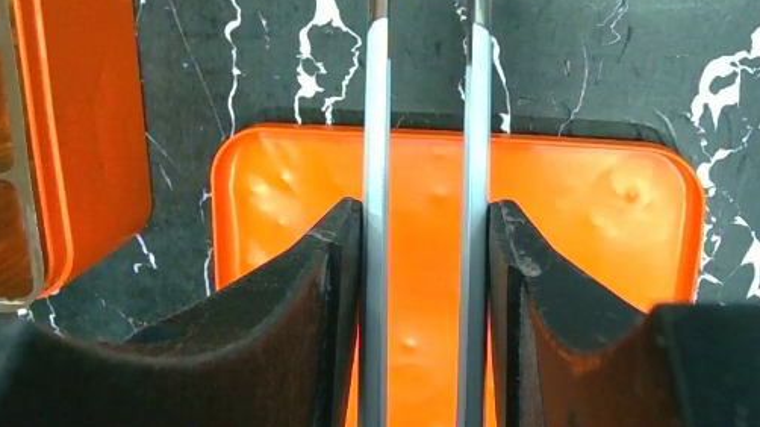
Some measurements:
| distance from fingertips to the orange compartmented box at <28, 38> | 14 cm |
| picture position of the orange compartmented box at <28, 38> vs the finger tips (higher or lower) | higher |
